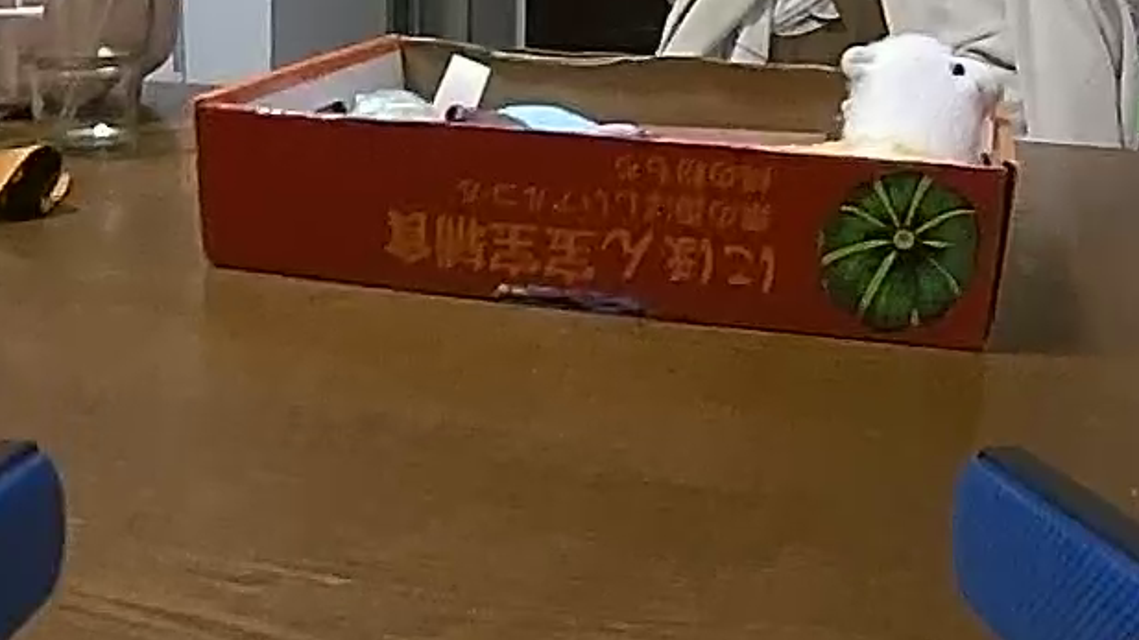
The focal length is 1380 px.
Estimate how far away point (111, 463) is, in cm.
38.7
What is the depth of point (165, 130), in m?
0.860
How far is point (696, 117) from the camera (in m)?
0.727
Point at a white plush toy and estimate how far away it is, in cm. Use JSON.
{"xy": [925, 96], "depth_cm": 53.1}
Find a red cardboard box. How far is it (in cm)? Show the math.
Location: (730, 214)
Opposite edges: (195, 140), (1009, 220)
Size in pixels = sqrt((1009 - 195)^2 + (220 - 140)^2) = 818 px
Real size: about 32.6 cm
Depth = focal length * real size / size in pixels = 1380 * 32.6 / 818 = 55.0 cm
